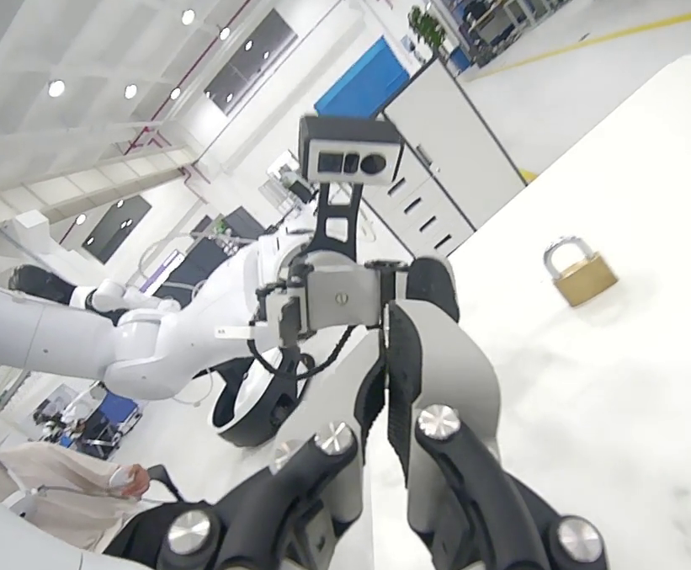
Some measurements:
the padlock near (583, 273) distance from viewpoint:
32.8 cm
camera-to-point (242, 540) distance:
6.3 cm
point (535, 385) observed depth:
30.9 cm
point (406, 432) minus point (207, 557) depth:
4.1 cm
camera range to point (643, 190):
38.0 cm
distance from camera to point (595, 210):
41.9 cm
point (192, 215) depth value:
604.3 cm
